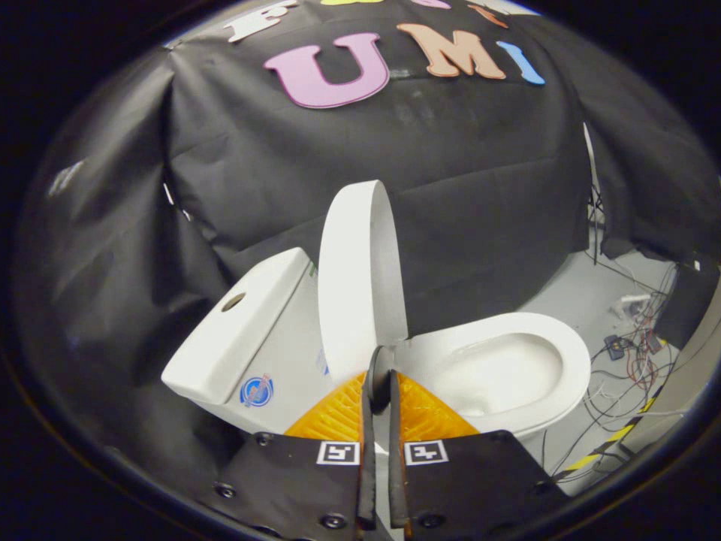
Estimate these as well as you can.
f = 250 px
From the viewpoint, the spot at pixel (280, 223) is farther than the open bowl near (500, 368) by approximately 6.0 inches.
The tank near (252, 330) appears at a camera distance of 10.0 inches.
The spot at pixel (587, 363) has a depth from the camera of 10.1 inches.
